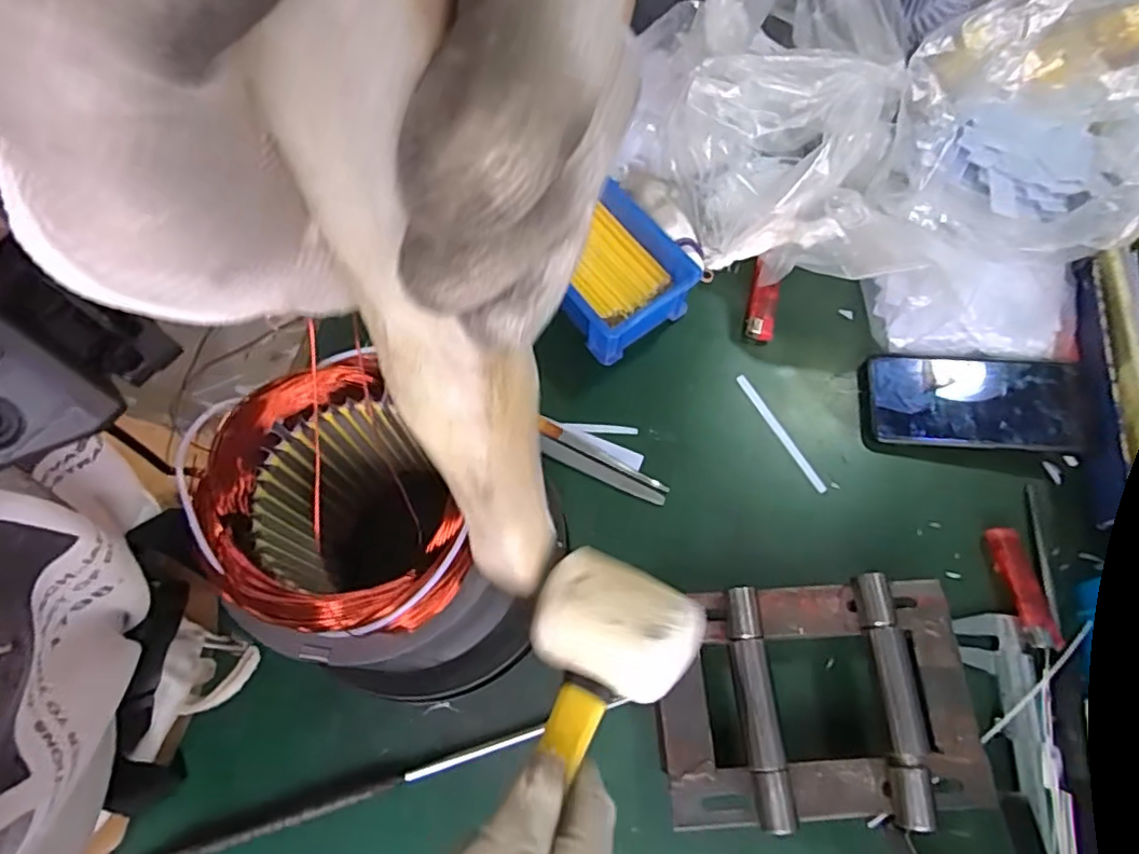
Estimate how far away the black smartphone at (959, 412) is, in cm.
49.1
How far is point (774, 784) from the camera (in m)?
0.38
